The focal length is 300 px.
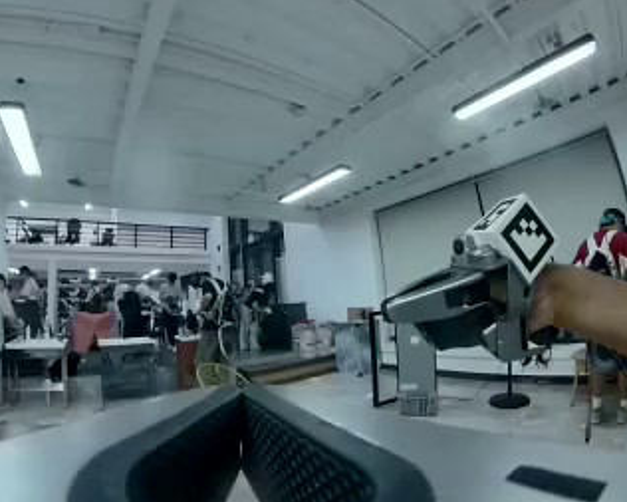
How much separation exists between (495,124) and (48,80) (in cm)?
438.6

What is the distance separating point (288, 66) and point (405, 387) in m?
3.002

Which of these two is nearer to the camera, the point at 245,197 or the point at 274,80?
the point at 274,80

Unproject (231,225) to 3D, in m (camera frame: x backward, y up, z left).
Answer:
(-5.923, 0.527, 1.667)

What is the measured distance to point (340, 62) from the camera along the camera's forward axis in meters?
2.011

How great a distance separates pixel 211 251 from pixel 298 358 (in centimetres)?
275.3

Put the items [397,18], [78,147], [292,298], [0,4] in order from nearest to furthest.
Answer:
[0,4] → [397,18] → [78,147] → [292,298]

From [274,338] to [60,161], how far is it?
448.1 cm

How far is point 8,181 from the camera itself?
2.477 meters

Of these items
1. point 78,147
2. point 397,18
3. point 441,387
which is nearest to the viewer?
point 397,18

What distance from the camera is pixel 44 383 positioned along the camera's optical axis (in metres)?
2.482

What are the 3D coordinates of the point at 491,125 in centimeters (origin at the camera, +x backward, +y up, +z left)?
(-324.4, 139.5, -212.1)

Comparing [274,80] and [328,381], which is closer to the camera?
[274,80]

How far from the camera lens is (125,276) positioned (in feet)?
17.124

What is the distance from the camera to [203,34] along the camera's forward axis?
150.3 cm

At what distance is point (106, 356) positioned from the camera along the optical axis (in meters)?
3.372

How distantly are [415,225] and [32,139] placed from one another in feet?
15.514

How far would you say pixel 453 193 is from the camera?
4.107 meters

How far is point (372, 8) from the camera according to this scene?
1557 millimetres

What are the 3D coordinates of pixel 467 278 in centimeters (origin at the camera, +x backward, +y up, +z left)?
(-30.8, -2.9, -15.9)

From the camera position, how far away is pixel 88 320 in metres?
3.209

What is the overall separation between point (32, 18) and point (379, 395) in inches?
173.12

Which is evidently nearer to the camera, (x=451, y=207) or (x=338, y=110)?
(x=338, y=110)
